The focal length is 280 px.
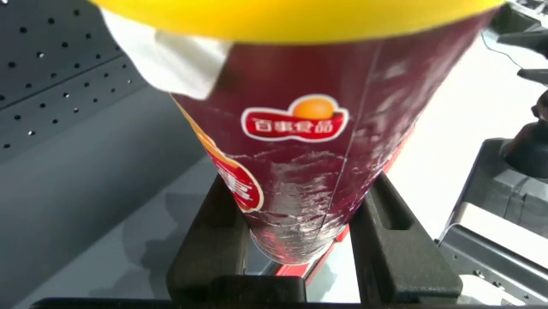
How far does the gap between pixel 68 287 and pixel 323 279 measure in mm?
228

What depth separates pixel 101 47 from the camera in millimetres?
315

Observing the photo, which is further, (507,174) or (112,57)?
(507,174)

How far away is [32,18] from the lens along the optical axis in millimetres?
253

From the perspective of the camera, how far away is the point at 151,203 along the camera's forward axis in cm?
27.5

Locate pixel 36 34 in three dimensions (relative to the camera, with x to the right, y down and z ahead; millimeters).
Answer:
(-224, -116, 262)

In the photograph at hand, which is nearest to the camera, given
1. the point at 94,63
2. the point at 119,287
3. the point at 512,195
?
the point at 119,287

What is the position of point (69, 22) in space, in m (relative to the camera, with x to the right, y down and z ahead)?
(-0.204, -0.135, 0.277)

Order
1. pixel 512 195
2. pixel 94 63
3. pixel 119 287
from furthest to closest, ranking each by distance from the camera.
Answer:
pixel 512 195 → pixel 94 63 → pixel 119 287

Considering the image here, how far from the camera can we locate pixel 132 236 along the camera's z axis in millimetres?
254

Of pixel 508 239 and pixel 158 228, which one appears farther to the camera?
pixel 508 239

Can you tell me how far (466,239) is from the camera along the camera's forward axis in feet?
1.362

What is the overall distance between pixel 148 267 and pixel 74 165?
148 mm

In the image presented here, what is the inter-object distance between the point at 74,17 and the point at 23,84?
3.26 inches

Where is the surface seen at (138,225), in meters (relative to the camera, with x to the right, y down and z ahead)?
(-0.127, 0.063, 0.260)

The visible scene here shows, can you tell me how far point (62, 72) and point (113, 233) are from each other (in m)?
0.183

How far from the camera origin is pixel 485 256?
1.320ft

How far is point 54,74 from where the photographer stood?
293mm

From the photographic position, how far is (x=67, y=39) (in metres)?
0.284

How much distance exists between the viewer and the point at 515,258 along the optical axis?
38.8 centimetres

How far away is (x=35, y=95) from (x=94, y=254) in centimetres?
17.9

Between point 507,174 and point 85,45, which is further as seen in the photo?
point 507,174
